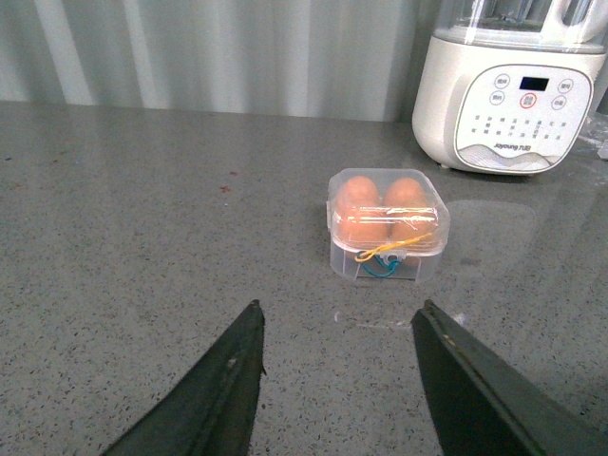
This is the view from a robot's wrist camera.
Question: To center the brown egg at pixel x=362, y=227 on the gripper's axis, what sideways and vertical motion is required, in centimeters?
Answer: right by 4.0; down by 8.1

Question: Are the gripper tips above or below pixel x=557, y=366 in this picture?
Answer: above

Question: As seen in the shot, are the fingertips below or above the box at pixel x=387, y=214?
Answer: below

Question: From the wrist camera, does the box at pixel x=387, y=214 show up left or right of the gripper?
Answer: right

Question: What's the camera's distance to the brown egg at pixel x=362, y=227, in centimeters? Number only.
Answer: 31.0

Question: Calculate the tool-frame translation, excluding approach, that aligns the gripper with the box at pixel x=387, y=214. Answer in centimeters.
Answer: right by 6.1; down by 7.4

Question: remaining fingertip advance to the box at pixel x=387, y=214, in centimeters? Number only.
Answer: 20.4

